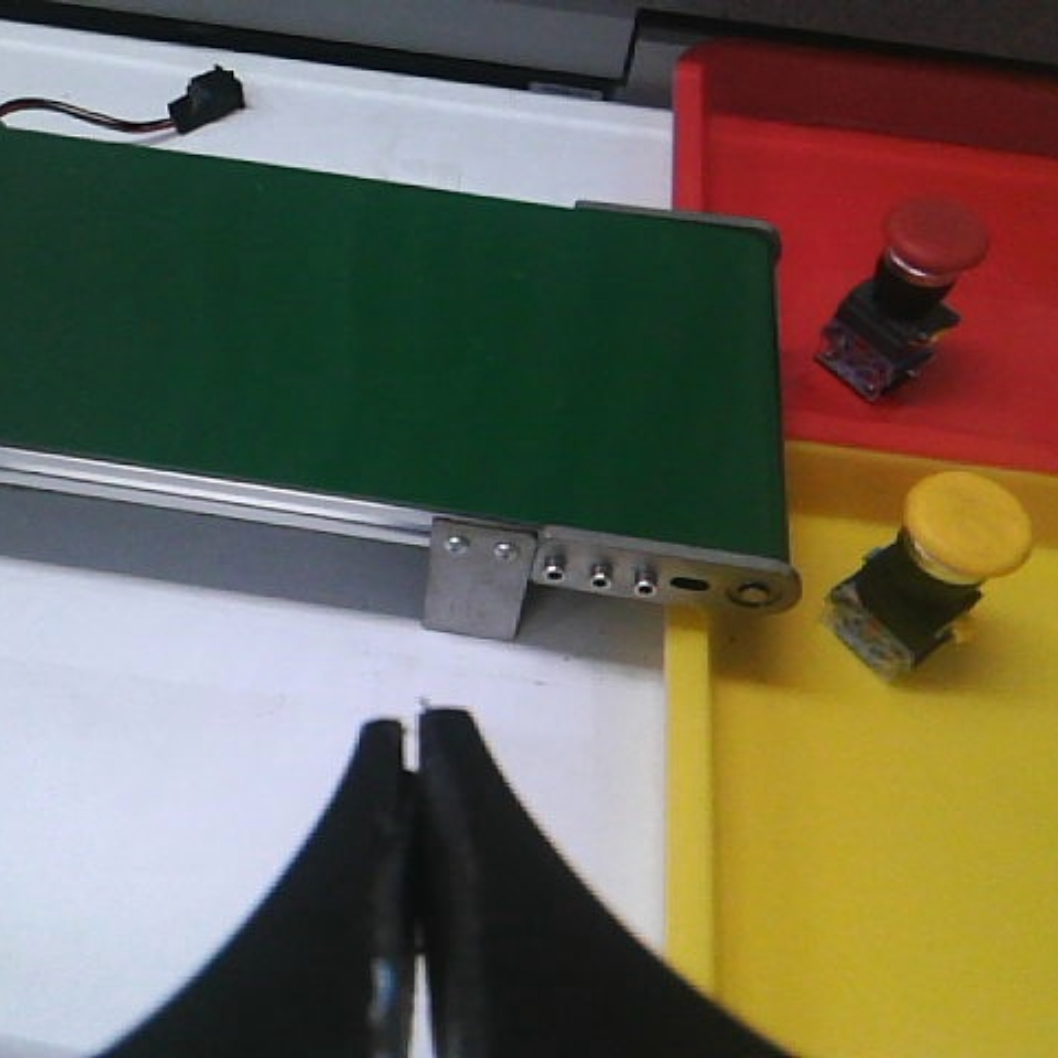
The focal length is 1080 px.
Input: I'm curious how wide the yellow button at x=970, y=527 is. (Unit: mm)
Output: It measures about 37 mm.
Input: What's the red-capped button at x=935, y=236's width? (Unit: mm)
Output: Around 36 mm across.
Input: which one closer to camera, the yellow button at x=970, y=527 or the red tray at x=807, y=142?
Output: The yellow button is nearer.
